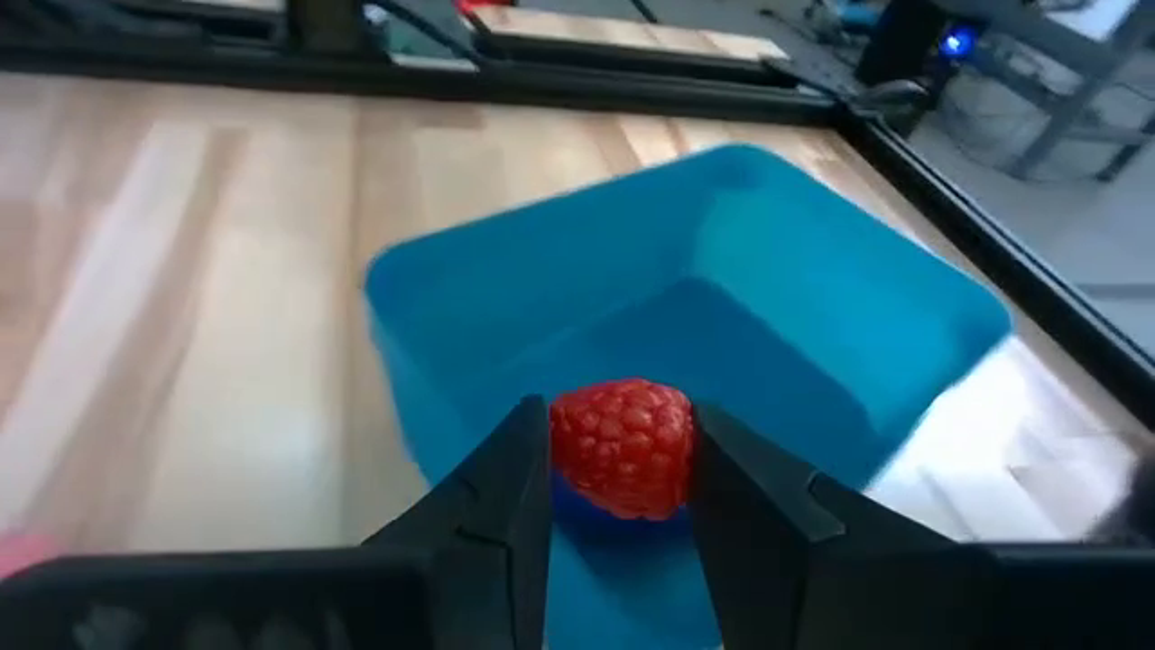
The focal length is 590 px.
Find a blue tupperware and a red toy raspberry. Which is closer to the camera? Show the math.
Blue tupperware: pixel (699, 277), depth ≈ 28.2 cm
Red toy raspberry: pixel (619, 421), depth ≈ 10.0 cm
Compare the depths: 10.0 < 28.2
Closer: red toy raspberry
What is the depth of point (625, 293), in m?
0.256
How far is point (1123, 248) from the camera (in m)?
2.369
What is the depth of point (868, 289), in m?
0.232
